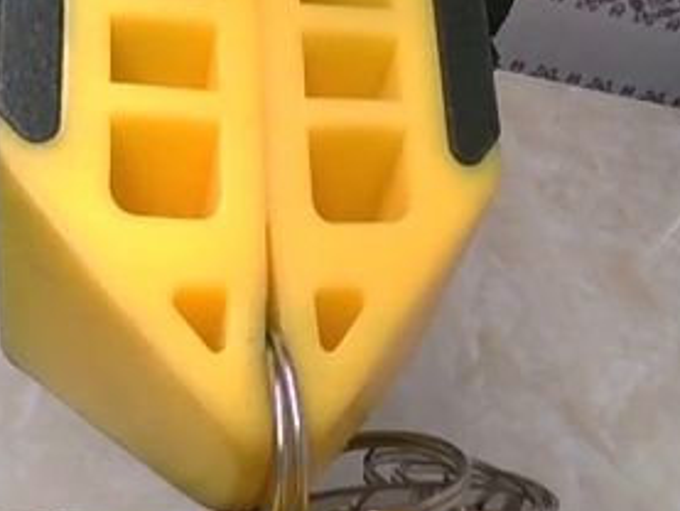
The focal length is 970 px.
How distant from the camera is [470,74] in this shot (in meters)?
0.102

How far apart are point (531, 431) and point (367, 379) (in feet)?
1.498

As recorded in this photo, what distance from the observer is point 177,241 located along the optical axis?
8.7cm

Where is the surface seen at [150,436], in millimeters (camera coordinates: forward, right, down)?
(94, -18, 17)

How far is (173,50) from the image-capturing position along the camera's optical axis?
96 millimetres

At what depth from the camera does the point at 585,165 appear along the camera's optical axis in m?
0.724

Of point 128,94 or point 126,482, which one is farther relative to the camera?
point 126,482

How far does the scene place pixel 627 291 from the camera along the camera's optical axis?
639 mm

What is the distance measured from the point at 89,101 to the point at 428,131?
0.110 ft

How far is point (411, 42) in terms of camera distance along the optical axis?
101mm

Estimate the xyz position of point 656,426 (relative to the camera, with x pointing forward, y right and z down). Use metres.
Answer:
(0.564, 0.181, 0.097)

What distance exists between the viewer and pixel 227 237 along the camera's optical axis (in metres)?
0.089

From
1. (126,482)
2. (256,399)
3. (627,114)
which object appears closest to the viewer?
(256,399)

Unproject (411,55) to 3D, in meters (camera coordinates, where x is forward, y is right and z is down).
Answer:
(0.100, 0.007, -0.021)

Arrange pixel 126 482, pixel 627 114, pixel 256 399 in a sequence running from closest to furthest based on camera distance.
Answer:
pixel 256 399 < pixel 126 482 < pixel 627 114

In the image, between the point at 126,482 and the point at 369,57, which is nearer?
the point at 369,57

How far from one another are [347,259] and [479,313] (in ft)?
1.616

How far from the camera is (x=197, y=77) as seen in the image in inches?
3.87

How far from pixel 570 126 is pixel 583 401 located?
274mm

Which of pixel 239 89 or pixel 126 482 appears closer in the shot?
pixel 239 89

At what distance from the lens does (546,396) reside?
54.9 cm
